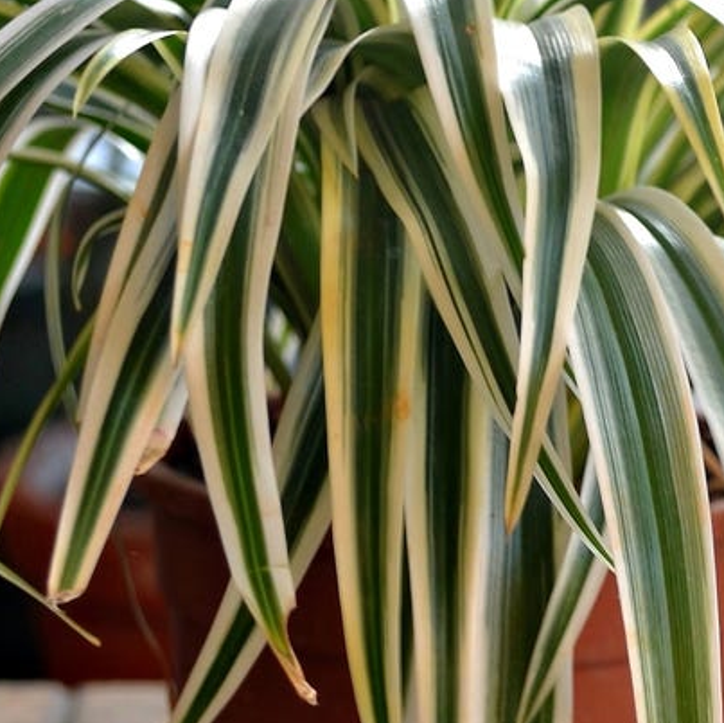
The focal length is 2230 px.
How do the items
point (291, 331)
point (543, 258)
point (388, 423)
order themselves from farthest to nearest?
point (291, 331)
point (388, 423)
point (543, 258)

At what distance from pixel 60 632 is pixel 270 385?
1.15 m

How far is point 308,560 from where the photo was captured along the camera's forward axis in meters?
0.69

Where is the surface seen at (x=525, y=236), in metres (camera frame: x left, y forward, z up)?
(-0.04, 0.56, 0.03)

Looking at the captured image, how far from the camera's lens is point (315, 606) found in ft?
2.39

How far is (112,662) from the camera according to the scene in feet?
6.55

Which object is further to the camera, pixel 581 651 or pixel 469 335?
pixel 581 651

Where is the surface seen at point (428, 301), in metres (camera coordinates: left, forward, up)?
(-0.02, 0.66, 0.02)

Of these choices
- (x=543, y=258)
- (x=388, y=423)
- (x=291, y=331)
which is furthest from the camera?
(x=291, y=331)

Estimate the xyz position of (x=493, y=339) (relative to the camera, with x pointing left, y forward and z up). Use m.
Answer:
(-0.04, 0.62, 0.01)

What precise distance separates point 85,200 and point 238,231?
185 cm

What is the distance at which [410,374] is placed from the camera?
2.11ft

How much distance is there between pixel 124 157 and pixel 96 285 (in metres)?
1.23

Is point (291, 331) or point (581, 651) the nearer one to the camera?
point (581, 651)

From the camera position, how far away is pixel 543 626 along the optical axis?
63 centimetres

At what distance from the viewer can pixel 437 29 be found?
621mm

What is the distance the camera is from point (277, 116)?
1.96 feet

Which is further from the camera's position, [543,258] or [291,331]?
[291,331]

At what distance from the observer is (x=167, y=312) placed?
68 cm

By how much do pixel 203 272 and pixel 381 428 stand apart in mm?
100

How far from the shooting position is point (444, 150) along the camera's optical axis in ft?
2.17

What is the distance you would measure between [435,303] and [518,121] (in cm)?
8

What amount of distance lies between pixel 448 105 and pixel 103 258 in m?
1.58
